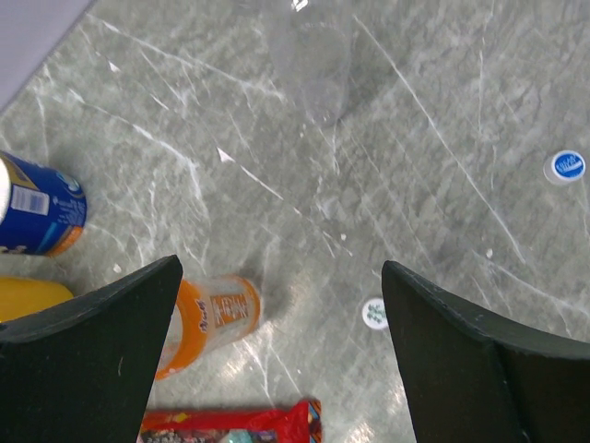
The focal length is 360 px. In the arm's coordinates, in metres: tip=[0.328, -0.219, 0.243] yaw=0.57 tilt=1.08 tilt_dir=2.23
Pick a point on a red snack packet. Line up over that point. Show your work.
Red snack packet: pixel (298, 425)
Spot straight below the gripper: (324, 283)
Offset right in the image: about -0.023 m
Offset up in the image: about -0.131 m
Image right, in the arm's axes = (cos(yaw), sin(yaw)) = (cos(0.57), sin(0.57)) = (0.842, 0.540)
Image up, in the arm's axes = (-sin(yaw), cos(yaw)) = (-0.540, 0.842)
Move = offset right * image right + offset up * image up = -0.023 * (0.842, 0.540) + (-0.131) * (-0.540, 0.842) = (0.051, -0.123) m
Target = tip + move = (0.328, -0.219) + (0.051, -0.123) = (0.379, -0.342) m
Length of the move = sqrt(0.051^2 + (-0.123)^2) = 0.133 m
Lined up to begin with (within 0.02 m)? 0.133 >= 0.02, so no
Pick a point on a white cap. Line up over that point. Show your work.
White cap: pixel (564, 168)
Spot straight below the gripper: (324, 283)
Offset right in the image: about 0.228 m
Offset up in the image: about 0.108 m
Image right, in the arm's axes = (cos(yaw), sin(yaw)) = (cos(0.57), sin(0.57)) = (0.842, 0.540)
Image up, in the arm's axes = (-sin(yaw), cos(yaw)) = (-0.540, 0.842)
Move = offset right * image right + offset up * image up = 0.228 * (0.842, 0.540) + 0.108 * (-0.540, 0.842) = (0.134, 0.214) m
Target = tip + move = (0.328, -0.219) + (0.134, 0.214) = (0.462, -0.005) m
Length of the move = sqrt(0.134^2 + 0.214^2) = 0.252 m
Lined up to begin with (within 0.02 m)? 0.252 >= 0.02, so no
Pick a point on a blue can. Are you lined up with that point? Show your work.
Blue can: pixel (41, 200)
Spot straight below the gripper: (324, 283)
Offset right in the image: about -0.282 m
Offset up in the image: about 0.077 m
Image right, in the arm's axes = (cos(yaw), sin(yaw)) = (cos(0.57), sin(0.57)) = (0.842, 0.540)
Image up, in the arm's axes = (-sin(yaw), cos(yaw)) = (-0.540, 0.842)
Move = offset right * image right + offset up * image up = -0.282 * (0.842, 0.540) + 0.077 * (-0.540, 0.842) = (-0.279, -0.087) m
Target = tip + move = (0.328, -0.219) + (-0.279, -0.087) = (0.049, -0.306) m
Length of the move = sqrt((-0.279)^2 + (-0.087)^2) = 0.292 m
Lined up (within 0.02 m)? 0.292 >= 0.02, so no
